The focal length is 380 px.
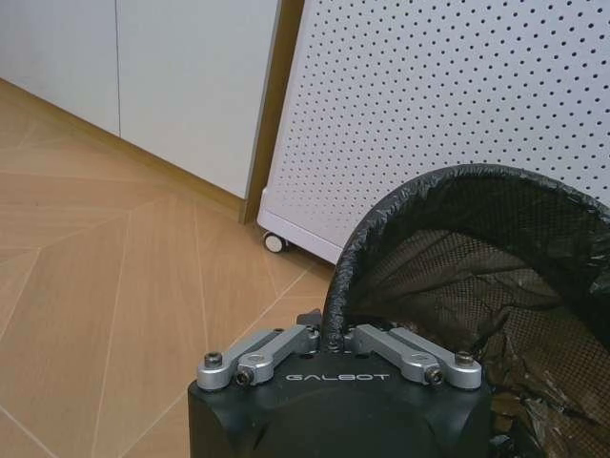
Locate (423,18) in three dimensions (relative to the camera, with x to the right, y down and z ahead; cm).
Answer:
(16.4, -30.8, 52.2)

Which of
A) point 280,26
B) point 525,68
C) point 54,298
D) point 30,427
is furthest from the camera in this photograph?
point 280,26

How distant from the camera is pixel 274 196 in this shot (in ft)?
2.501

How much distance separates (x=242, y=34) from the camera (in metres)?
0.684

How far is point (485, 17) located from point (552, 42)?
0.089 metres

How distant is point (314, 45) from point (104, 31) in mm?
544

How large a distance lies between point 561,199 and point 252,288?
0.569 m

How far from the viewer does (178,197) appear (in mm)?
910

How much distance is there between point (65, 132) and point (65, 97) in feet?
0.352

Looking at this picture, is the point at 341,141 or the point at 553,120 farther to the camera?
the point at 341,141

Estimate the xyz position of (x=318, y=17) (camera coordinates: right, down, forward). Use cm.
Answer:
(1.9, -34.7, 58.7)

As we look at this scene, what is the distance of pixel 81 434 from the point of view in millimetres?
436

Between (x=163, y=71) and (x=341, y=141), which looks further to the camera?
(x=163, y=71)

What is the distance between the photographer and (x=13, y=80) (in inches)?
42.28

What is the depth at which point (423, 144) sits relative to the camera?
23.22 inches

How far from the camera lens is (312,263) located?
0.840 m

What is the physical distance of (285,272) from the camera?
31.00 inches

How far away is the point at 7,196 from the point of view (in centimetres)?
77.7

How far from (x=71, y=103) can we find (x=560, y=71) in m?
1.094

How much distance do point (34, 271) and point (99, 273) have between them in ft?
0.325

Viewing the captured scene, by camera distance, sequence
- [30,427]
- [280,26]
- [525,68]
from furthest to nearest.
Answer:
[280,26] > [525,68] > [30,427]

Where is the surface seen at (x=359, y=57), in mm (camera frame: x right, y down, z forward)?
(83, -281, 583)

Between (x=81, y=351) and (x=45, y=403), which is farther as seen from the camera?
(x=81, y=351)
